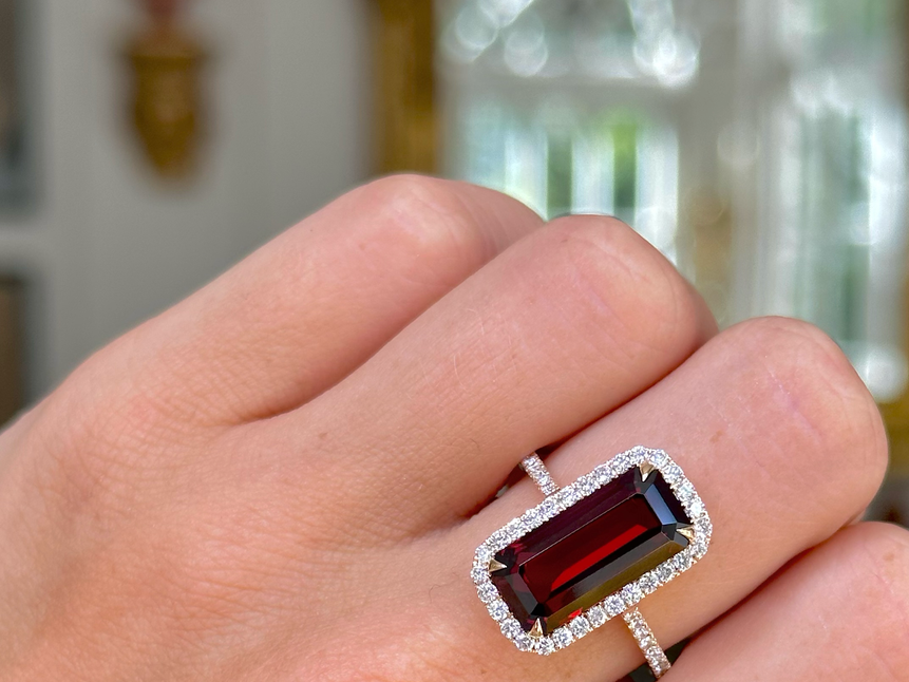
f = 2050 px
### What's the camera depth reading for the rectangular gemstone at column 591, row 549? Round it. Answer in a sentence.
It's roughly 14 centimetres from the lens.

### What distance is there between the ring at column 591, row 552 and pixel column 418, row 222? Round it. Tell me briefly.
Just about 3 centimetres.

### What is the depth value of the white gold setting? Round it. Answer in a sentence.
The white gold setting sits about 14 centimetres away.

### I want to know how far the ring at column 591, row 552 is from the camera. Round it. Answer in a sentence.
It's 14 centimetres away.

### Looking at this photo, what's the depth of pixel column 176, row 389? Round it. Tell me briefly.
About 15 centimetres.

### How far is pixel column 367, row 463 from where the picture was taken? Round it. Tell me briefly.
About 15 centimetres.

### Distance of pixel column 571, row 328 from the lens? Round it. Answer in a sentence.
I'd estimate 14 centimetres.

